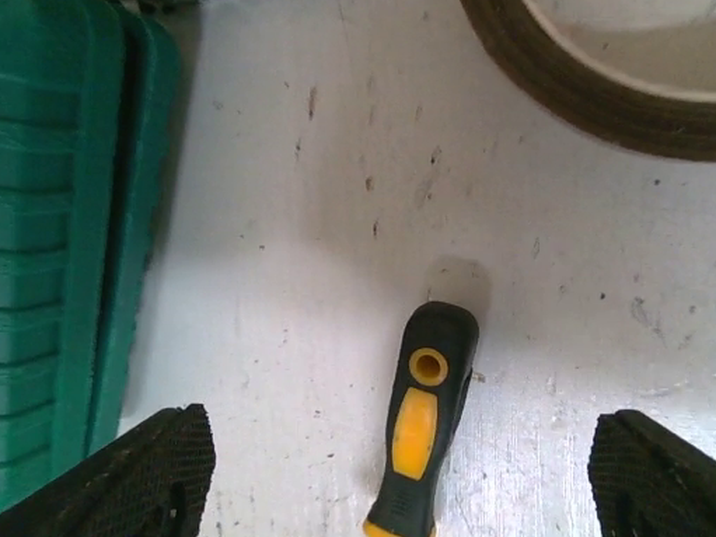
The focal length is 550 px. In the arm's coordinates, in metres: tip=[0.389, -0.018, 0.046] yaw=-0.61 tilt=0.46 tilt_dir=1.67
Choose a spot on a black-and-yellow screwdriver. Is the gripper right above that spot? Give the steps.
Black-and-yellow screwdriver: pixel (422, 447)
Going straight down, the gripper lands at: (437, 400)
Gap right in the image ≈ -0.004 m
Gap up in the image ≈ -0.012 m
Image right, in the arm's axes = (cos(yaw), sin(yaw)) = (cos(-0.61), sin(-0.61)) = (0.820, -0.573)
Image up, in the arm's axes = (-sin(yaw), cos(yaw)) = (0.573, 0.820)
Move = gap right × image right + gap up × image up = -0.004 × (0.820, -0.573) + (-0.012) × (0.573, 0.820) = (-0.010, -0.008) m
New position = tip + move = (0.389, -0.018) + (-0.010, -0.008) = (0.379, -0.026) m
Length of the move = √((-0.010)² + (-0.008)²) = 0.013 m
Lined up (within 0.02 m)? 0.013 < 0.02, so yes
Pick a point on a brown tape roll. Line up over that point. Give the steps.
Brown tape roll: pixel (645, 60)
Going straight down, the gripper lands at: (437, 400)
Gap right in the image ≈ 0.040 m
Gap up in the image ≈ 0.068 m
Image right, in the arm's axes = (cos(yaw), sin(yaw)) = (cos(-0.61), sin(-0.61)) = (0.820, -0.573)
Image up, in the arm's axes = (-sin(yaw), cos(yaw)) = (0.573, 0.820)
Move = gap right × image right + gap up × image up = 0.040 × (0.820, -0.573) + 0.068 × (0.573, 0.820) = (0.072, 0.033) m
New position = tip + move = (0.389, -0.018) + (0.072, 0.033) = (0.461, 0.015) m
Length of the move = √(0.072² + 0.033²) = 0.079 m
Already lined up (within 0.02 m)? 0.079 ≥ 0.02, so no
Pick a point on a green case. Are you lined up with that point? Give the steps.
Green case: pixel (30, 229)
Going straight down, the gripper lands at: (437, 400)
Gap right in the image ≈ -0.079 m
Gap up in the image ≈ 0.036 m
Image right, in the arm's axes = (cos(yaw), sin(yaw)) = (cos(-0.61), sin(-0.61)) = (0.820, -0.573)
Image up, in the arm's axes = (-sin(yaw), cos(yaw)) = (0.573, 0.820)
Move = gap right × image right + gap up × image up = -0.079 × (0.820, -0.573) + 0.036 × (0.573, 0.820) = (-0.044, 0.075) m
New position = tip + move = (0.389, -0.018) + (-0.044, 0.075) = (0.345, 0.057) m
Length of the move = √((-0.044)² + 0.075²) = 0.087 m
Lined up (within 0.02 m)? 0.087 ≥ 0.02, so no
